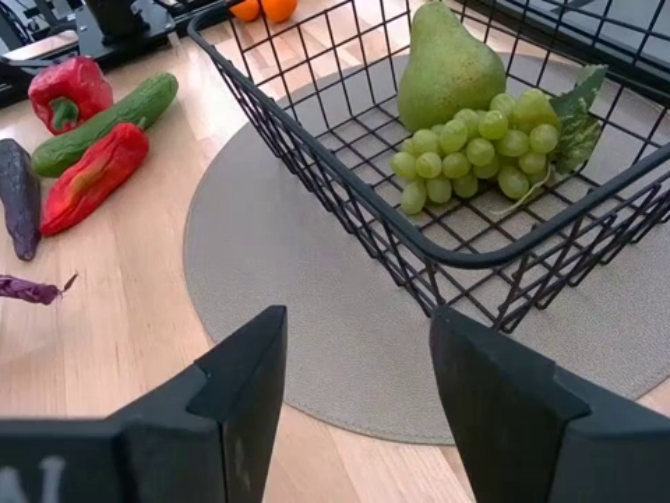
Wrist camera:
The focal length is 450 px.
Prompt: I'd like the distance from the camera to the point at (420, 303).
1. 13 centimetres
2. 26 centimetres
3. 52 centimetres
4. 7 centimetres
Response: 2.

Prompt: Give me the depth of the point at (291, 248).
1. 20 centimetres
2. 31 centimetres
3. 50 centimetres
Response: 2.

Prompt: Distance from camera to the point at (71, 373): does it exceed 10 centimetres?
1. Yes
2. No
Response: 1.

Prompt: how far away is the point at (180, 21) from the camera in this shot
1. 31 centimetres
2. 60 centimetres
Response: 2.

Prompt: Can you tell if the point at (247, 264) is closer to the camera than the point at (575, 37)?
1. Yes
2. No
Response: 1.

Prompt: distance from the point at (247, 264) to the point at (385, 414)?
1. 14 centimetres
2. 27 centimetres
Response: 1.

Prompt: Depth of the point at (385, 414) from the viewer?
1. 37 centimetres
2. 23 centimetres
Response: 2.

